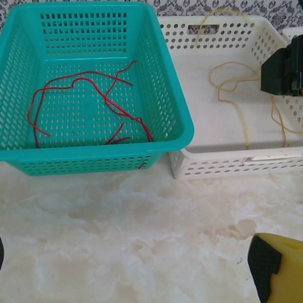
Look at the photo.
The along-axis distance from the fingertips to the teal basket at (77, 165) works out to 223 mm.
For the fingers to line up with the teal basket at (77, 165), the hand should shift 63 mm left.
